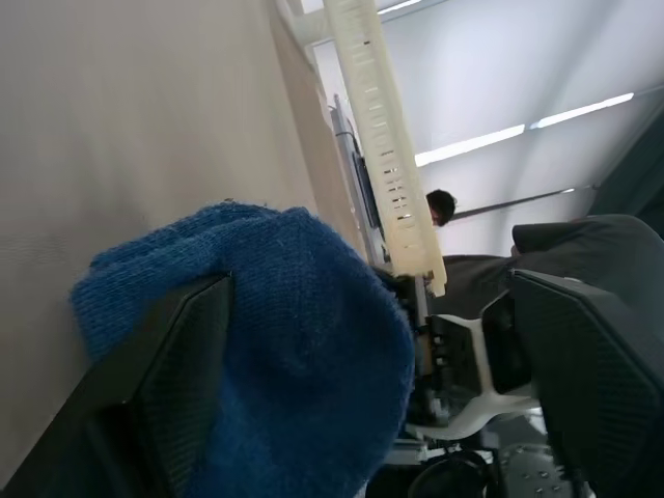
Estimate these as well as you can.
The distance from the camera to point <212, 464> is 96 millimetres.
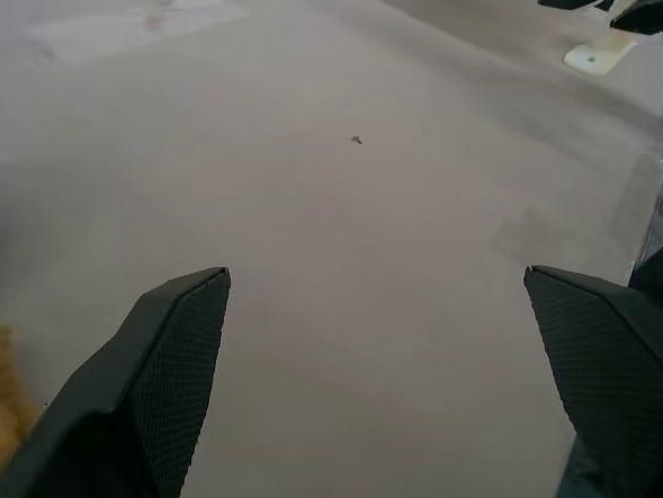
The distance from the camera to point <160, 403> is 65 millimetres.
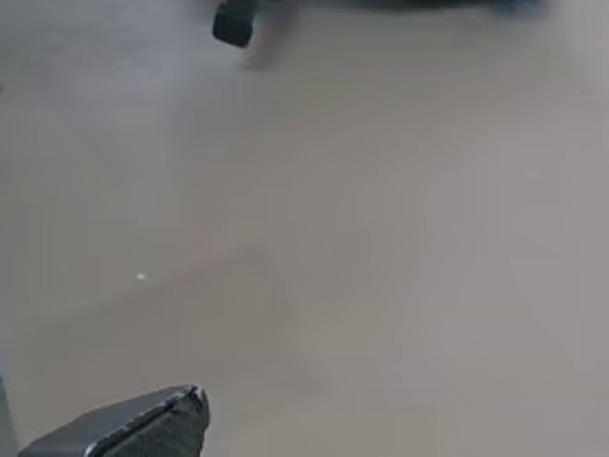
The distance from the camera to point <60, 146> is 293 millimetres.
